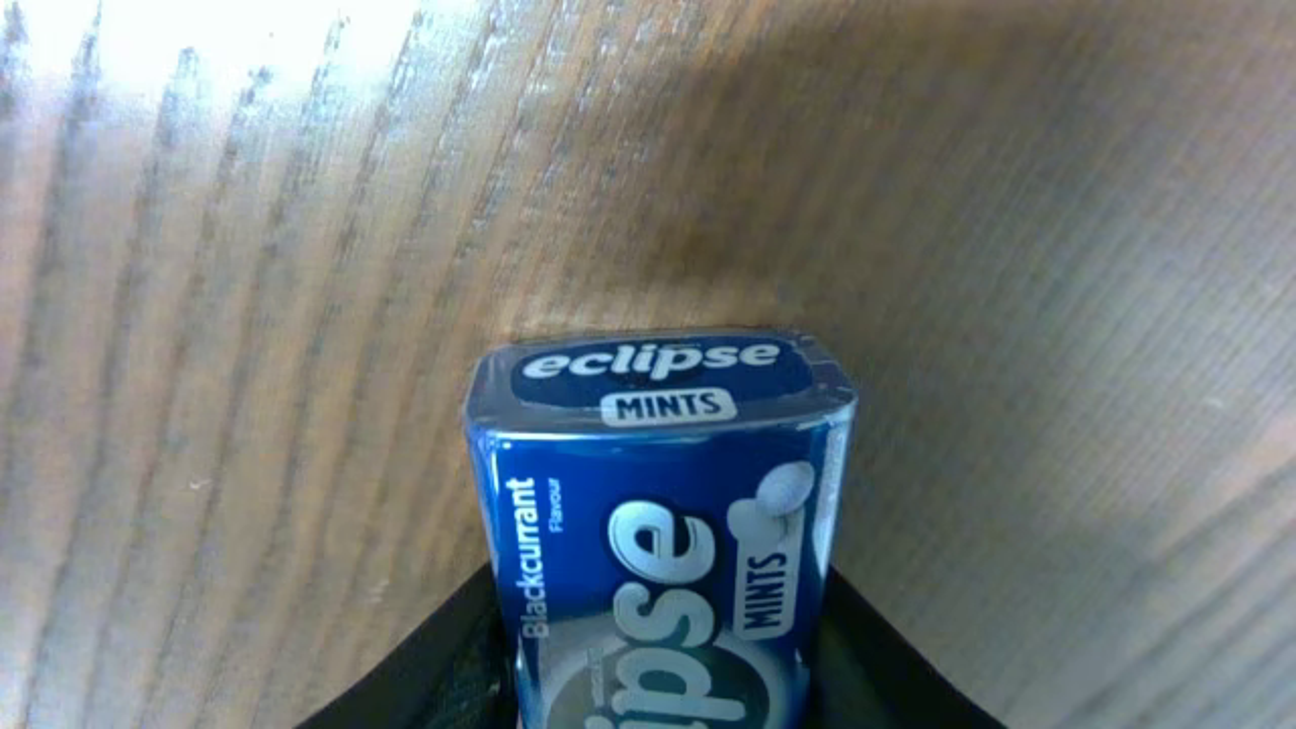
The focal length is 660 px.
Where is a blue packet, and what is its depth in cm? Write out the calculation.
Pixel: (659, 438)
Endpoints: (487, 529), (833, 529)
Apparent size = 833 - 487 = 346 px
True size ≈ 3.6 cm
Depth = focal length × true size / apparent size = 660 × 3.6 / 346 = 6.9 cm
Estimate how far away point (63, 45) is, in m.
0.064
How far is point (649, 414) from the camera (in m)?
0.066
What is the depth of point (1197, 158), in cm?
8.4
